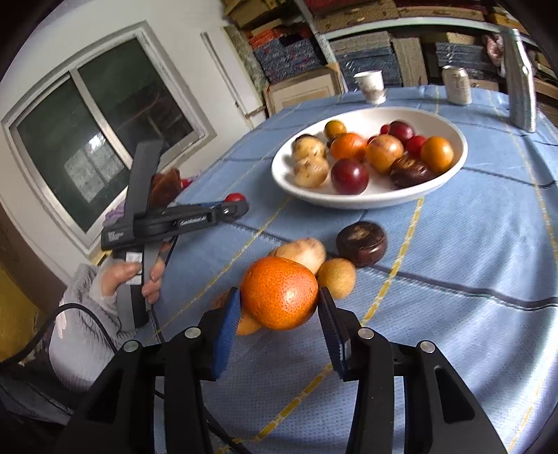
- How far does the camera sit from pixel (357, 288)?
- 15.2 centimeters.
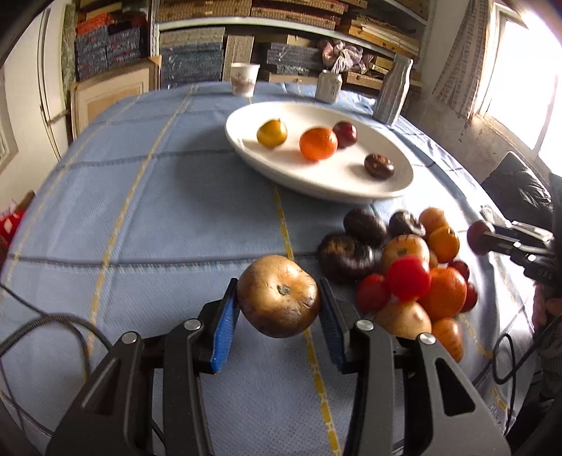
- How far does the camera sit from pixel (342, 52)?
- 98.4 centimeters.
